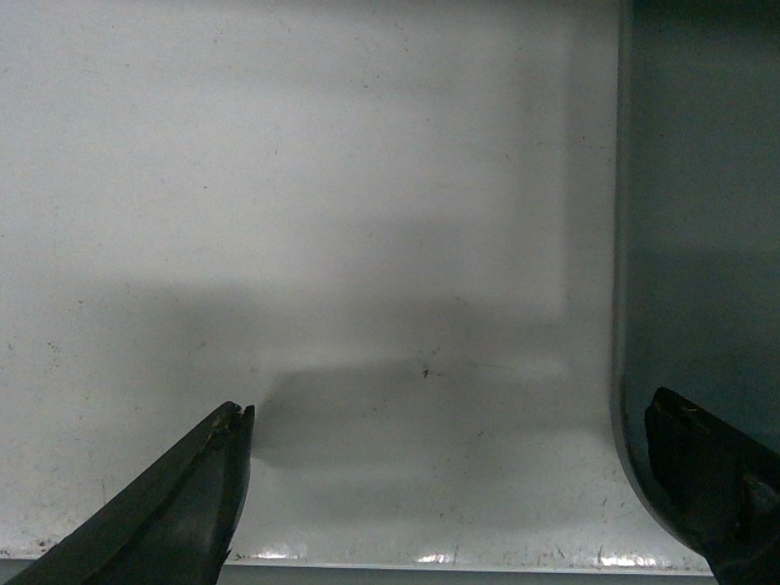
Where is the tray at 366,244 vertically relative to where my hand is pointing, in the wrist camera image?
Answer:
up: 2.5 cm
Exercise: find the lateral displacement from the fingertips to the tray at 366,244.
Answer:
left: 1.7 cm
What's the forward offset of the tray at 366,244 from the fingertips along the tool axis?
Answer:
2.8 cm
